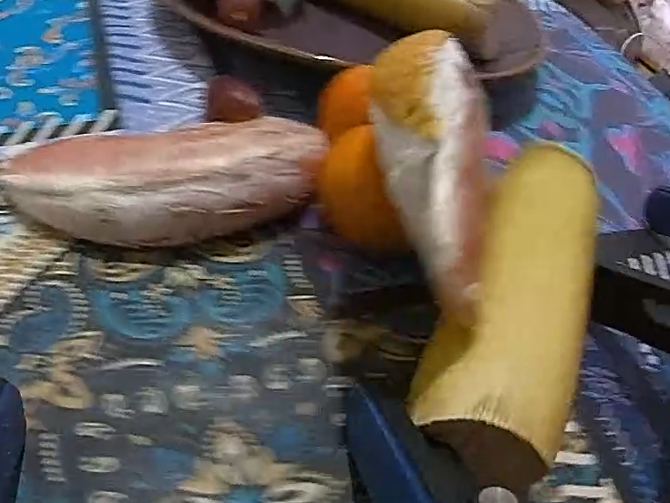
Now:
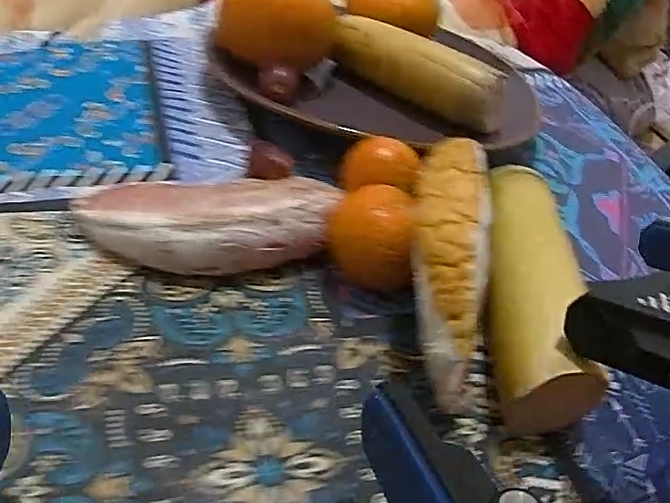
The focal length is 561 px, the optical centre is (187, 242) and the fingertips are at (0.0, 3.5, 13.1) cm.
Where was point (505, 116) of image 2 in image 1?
[504, 40]
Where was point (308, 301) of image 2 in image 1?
[286, 273]
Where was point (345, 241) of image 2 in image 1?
[329, 194]
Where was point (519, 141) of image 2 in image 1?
[520, 69]
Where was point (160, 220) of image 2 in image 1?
[99, 181]
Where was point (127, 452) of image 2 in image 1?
[66, 488]
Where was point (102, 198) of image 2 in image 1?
[31, 158]
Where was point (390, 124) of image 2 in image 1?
[372, 50]
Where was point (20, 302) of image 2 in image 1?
out of view
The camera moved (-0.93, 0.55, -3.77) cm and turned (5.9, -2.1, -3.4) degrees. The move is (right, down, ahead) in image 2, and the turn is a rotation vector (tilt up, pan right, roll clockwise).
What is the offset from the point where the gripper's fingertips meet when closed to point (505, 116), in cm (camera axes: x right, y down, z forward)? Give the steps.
In image 1: (504, 40)
Lens distortion: too large to triangulate
Depth ≈ 26.4 cm
Right of the camera ≈ 17.3 cm
Down from the camera ≈ -6.9 cm
From the fingertips = (right, down, depth) - fingertips = (17.3, -6.9, 26.4) - (0.0, 3.5, 13.1) = (17.3, -10.4, 13.3) cm
Would the fingertips close on that exact spot? no
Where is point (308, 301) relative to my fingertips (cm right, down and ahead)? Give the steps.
In image 1: (286, 273)
Lens distortion: small
With the camera's turn undone = (286, 273) rotated by (-5.9, 2.1, 3.4) degrees = (305, 338)
Parallax in y = 338 - 301 = 37 px
Pixels from centre = 338 - 242 = 96 px
Depth = (focal length × move down - pixels from centre × move ahead) / parallax = (561 × 0.55 - 96 × (-3.77)) / 37 = (308.55 - (-361.92)) / 37 = 670.47 / 37 = 18.1 cm
Right of the camera = (x - centre x) × depth / focal length = (308 - 187) × 18.1 / 561 = 3.9 cm
Down from the camera = (y - centre y) × depth / focal length = (301 - 242) × 18.1 / 561 = 1.9 cm
From the fingertips = (right, down, depth) - fingertips = (3.9, 1.9, 18.1) - (0.0, 3.5, 13.1) = (3.9, -1.6, 5.0) cm
Would the fingertips close on that exact spot? no
